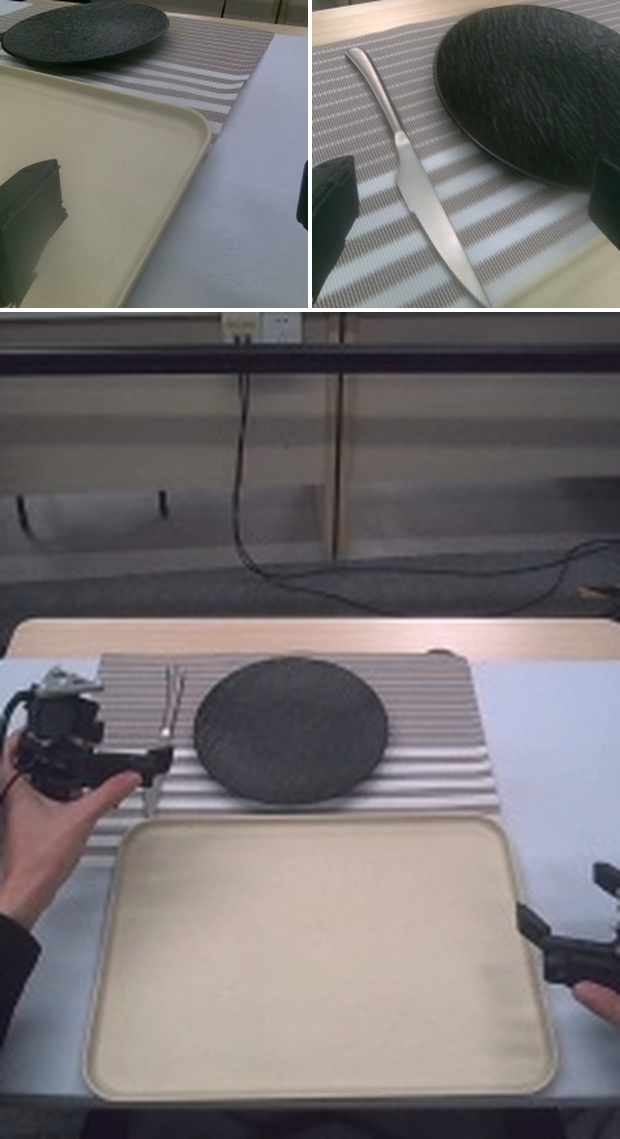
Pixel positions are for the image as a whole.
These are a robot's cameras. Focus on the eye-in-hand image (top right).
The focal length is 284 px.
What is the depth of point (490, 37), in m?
0.27
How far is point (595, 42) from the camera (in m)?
0.28
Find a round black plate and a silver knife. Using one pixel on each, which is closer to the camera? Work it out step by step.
Round black plate: at (560, 86), depth ≈ 24.7 cm
Silver knife: at (421, 182), depth ≈ 19.1 cm
Depths: 19.1 < 24.7
Answer: silver knife
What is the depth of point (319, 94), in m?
0.23
